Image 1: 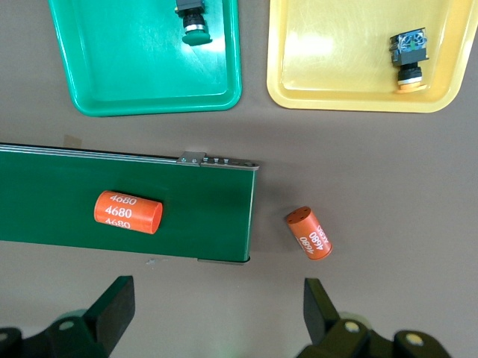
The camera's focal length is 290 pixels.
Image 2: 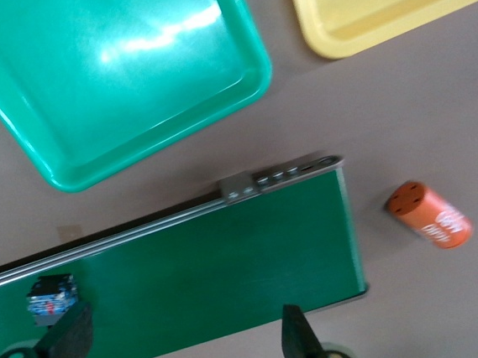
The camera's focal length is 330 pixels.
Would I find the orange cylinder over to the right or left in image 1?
left
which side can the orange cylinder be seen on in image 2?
right
